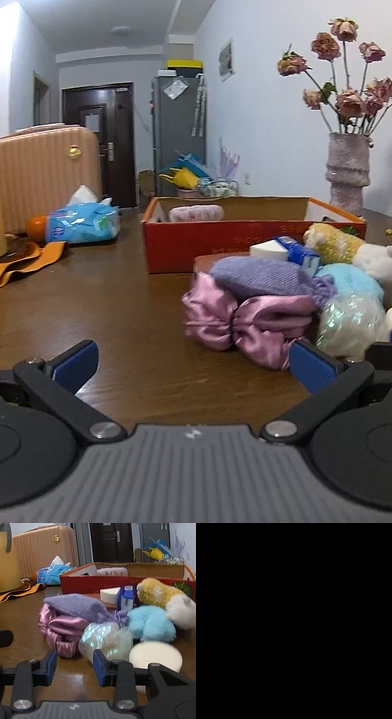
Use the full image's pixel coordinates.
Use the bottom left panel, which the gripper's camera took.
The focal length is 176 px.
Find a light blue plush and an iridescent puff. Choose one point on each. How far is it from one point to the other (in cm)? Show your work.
Light blue plush: at (150, 623), depth ~ 24.2 cm
Iridescent puff: at (105, 637), depth ~ 19.4 cm
Difference across the image ~ 7.8 cm
Depth difference = 24.2 - 19.4 = 4.8 cm
Distance = sqrt(difference across the image**2 + depth difference**2) = sqrt(7.8**2 + 4.8**2) = 9.2 cm
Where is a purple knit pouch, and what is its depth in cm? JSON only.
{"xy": [75, 606], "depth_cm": 26.5}
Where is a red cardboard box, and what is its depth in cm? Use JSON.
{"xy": [75, 583], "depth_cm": 42.7}
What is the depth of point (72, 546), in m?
0.758
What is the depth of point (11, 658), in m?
0.251
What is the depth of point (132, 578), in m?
0.354
